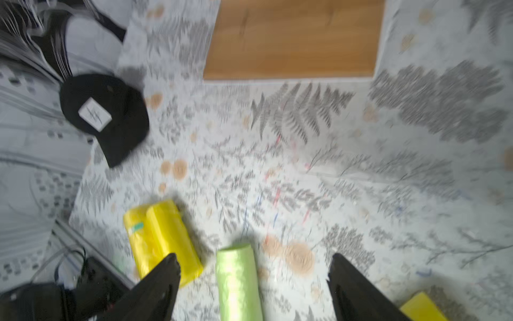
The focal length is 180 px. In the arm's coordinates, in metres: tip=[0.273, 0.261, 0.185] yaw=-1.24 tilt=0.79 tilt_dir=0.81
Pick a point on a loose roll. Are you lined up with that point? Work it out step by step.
Loose roll: pixel (238, 283)
Spot straight below the gripper: (306, 227)
Offset right in the image ≈ -0.081 m
Offset up in the image ≈ -0.065 m
Image right, in the arm's axes = (cos(yaw), sin(yaw)) = (cos(-1.24), sin(-1.24)) = (0.325, -0.946)
Image up, in the arm's axes = (-sin(yaw), cos(yaw)) = (0.946, 0.325)
Move = offset right × image right + offset up × image up = -0.081 × (0.325, -0.946) + (-0.065) × (0.946, 0.325) = (-0.088, 0.056) m
Goal = tip + move = (0.273, 0.261) + (-0.088, 0.056) = (0.185, 0.317) m
Length of the move = √((-0.088)² + 0.056²) = 0.104 m
Lined up (within 0.02 m)? 0.104 ≥ 0.02, so no
